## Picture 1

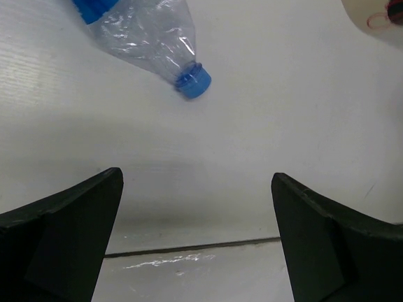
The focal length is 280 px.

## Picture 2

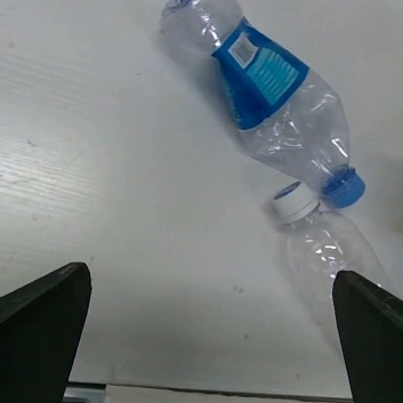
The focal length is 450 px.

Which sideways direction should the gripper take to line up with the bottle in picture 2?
right
